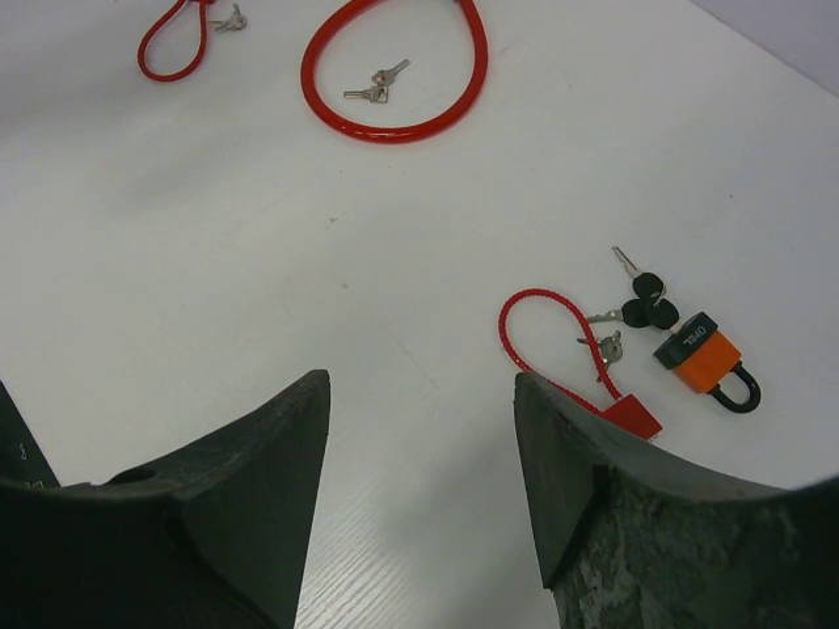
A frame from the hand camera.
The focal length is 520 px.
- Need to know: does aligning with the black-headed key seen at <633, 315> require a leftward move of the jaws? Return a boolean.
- False
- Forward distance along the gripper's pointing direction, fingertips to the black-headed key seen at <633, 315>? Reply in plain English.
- Moving straight along its axis, the tool tip reaches the level of the black-headed key seen at <633, 315> after 168 millimeters.
